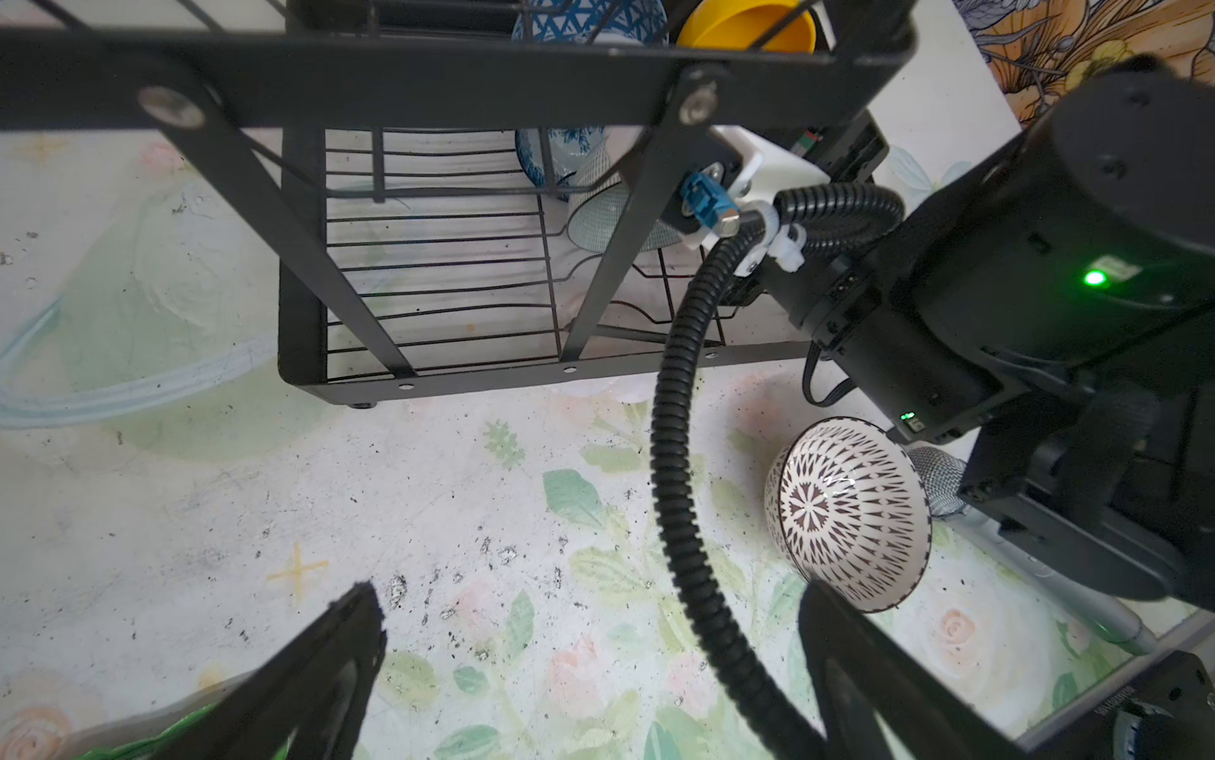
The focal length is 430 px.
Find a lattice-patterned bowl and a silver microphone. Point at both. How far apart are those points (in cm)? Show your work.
Lattice-patterned bowl: at (845, 502), depth ≈ 32.1 cm
Silver microphone: at (1090, 605), depth ≈ 32.8 cm
Offset in the image plane ≈ 20.6 cm
Depth offset = 32.8 - 32.1 = 0.7 cm
Distance = sqrt(offset in the image plane^2 + depth offset^2) = sqrt(20.6^2 + 0.7^2) = 20.6 cm
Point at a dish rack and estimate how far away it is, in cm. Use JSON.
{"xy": [440, 291], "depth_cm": 31.3}
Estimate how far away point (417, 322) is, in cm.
30.7
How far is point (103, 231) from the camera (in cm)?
28.5
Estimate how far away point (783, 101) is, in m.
0.097
